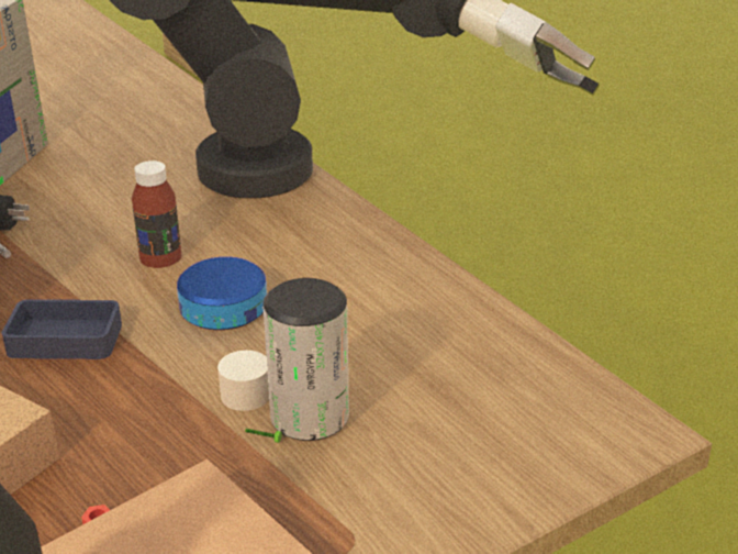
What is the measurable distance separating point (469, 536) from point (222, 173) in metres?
0.587

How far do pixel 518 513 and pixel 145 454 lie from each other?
30.2cm

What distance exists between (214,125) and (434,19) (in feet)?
1.081

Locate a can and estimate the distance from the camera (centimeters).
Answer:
(222, 292), 102.3 centimeters

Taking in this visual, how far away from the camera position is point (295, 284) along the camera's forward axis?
0.873 m

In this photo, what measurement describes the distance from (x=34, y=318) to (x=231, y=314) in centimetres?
19.1

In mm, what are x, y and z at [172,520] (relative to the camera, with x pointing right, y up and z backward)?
(-138, -171, -768)

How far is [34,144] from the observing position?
1.346m

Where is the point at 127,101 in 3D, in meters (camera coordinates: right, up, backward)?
(-0.330, 0.240, -1.495)

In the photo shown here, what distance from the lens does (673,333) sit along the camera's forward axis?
255.6 cm

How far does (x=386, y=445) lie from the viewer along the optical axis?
89.2cm

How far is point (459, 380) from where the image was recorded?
96.5 cm

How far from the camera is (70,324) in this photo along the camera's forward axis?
1.034 meters

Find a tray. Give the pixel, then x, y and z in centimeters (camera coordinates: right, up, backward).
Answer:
[63, 329], at (-28.8, -4.9, -102.8)

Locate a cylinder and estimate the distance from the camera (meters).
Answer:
(244, 380), 0.914 meters

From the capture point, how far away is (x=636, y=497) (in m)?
0.864

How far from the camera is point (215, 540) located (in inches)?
29.61
